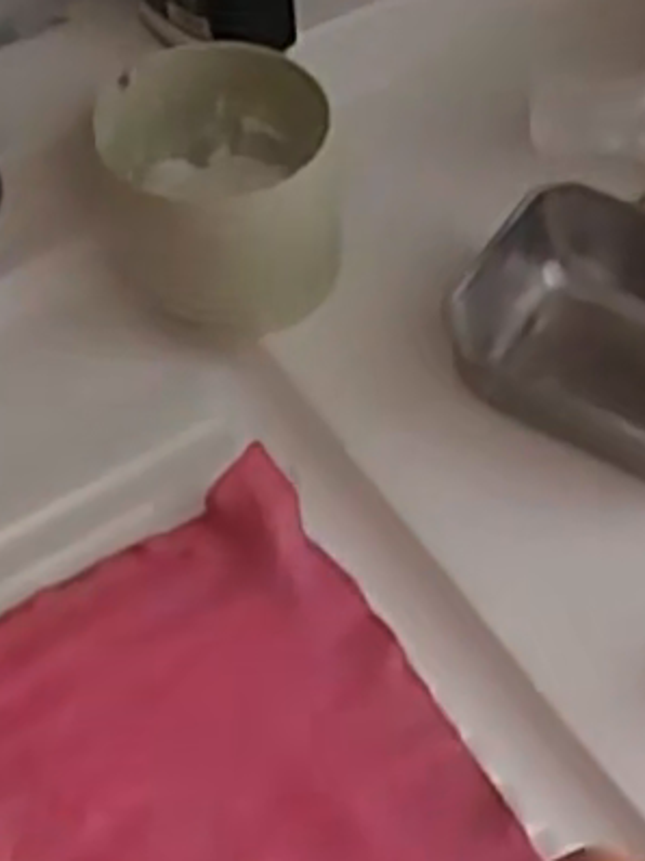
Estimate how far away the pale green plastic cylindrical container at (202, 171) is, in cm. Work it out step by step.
Edges: (220, 42), (220, 328)
Actual span: about 12.0 cm
Span in the image = 328 - 42 = 286 px
Focal length: about 1440 px
Depth = focal length * actual span / span in the image = 1440 * 12.0 / 286 = 60.4 cm
